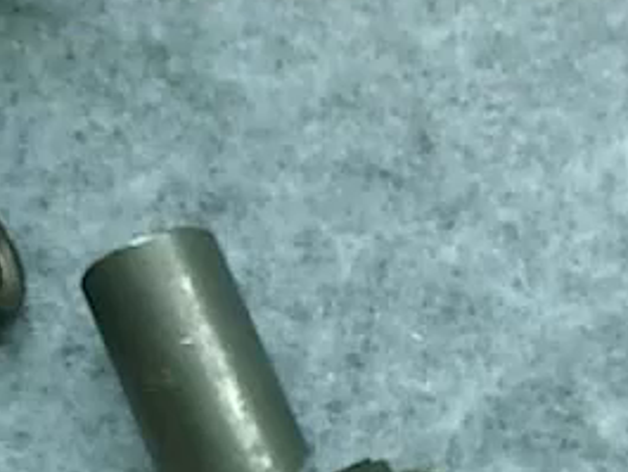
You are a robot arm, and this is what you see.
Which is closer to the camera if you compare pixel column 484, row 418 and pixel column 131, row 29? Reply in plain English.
Pixel column 484, row 418 sits closer.

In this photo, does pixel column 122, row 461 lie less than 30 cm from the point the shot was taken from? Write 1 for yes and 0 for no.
1

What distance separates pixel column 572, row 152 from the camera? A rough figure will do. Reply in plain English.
That's 14 cm.

